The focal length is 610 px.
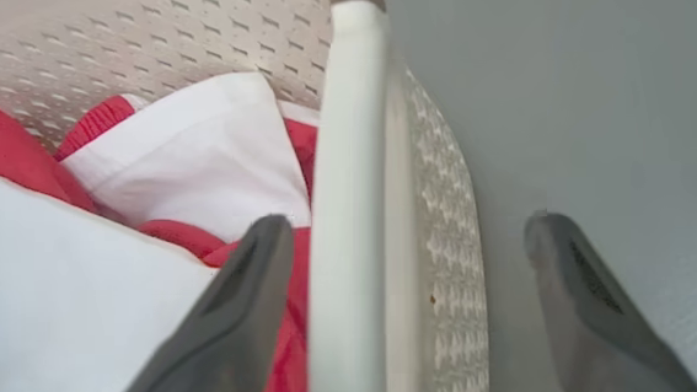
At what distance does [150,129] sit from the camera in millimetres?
234

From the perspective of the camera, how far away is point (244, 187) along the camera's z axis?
0.23 meters

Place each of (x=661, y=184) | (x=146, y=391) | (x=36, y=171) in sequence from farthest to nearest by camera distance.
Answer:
(x=36, y=171) > (x=661, y=184) > (x=146, y=391)

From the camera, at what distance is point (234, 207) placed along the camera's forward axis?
0.23 metres

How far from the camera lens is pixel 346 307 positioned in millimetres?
86

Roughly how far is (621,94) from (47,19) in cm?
20.7

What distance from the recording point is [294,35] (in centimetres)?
19.3

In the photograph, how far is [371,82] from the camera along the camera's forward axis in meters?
0.10

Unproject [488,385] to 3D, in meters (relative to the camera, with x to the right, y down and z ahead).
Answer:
(0.051, 0.068, 0.215)

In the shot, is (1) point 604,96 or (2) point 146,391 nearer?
(2) point 146,391

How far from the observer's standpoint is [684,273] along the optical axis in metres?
0.19

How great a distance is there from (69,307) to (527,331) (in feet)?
0.54

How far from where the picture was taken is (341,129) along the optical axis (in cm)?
9.6

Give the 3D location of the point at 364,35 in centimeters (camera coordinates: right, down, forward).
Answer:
(0.3, -2.8, 10.5)

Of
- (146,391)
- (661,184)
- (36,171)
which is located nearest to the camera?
(146,391)

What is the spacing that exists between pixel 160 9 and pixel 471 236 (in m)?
0.13

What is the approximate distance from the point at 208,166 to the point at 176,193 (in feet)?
0.06

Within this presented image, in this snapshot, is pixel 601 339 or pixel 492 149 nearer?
pixel 601 339

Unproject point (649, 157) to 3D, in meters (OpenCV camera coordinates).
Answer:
(0.107, -0.014, 0.205)

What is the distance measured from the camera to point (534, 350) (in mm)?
211

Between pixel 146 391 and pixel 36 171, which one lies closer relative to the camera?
pixel 146 391

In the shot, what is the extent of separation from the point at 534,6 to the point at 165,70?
149mm

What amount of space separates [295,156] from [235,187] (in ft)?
0.08
